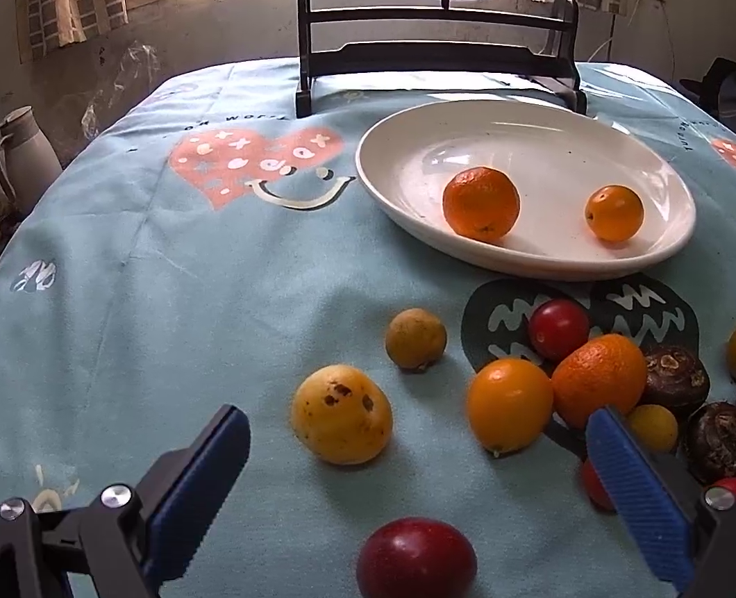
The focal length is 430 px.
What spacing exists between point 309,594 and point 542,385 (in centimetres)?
12.0

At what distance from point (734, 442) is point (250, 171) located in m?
0.362

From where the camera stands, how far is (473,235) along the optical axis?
24.0 centimetres

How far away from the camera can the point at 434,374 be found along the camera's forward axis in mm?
194

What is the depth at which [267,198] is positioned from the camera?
0.973 feet

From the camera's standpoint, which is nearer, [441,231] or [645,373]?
[645,373]

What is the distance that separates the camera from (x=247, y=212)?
0.283 meters

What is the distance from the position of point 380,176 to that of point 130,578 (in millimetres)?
283

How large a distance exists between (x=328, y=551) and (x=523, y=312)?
15.1 cm

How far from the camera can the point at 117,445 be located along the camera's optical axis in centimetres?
16.6

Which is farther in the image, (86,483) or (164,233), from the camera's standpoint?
(164,233)

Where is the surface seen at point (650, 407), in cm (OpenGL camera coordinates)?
(12.1, -4.8, -15.1)

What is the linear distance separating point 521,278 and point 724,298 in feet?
0.505

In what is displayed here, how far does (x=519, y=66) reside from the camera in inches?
18.86

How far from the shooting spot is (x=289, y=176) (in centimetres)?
31.7

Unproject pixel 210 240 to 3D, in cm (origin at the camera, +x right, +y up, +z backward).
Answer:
(-10.2, 3.7, -26.1)

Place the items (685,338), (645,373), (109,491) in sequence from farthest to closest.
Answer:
(685,338)
(645,373)
(109,491)

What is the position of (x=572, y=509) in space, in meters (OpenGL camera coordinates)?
(0.079, -0.085, -0.141)

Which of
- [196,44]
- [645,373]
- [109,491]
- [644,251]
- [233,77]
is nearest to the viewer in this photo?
[109,491]

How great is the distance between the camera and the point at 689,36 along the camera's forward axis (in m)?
0.908

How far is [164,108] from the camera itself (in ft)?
1.520

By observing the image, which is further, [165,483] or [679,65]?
[679,65]

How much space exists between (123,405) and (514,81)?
61.7 centimetres
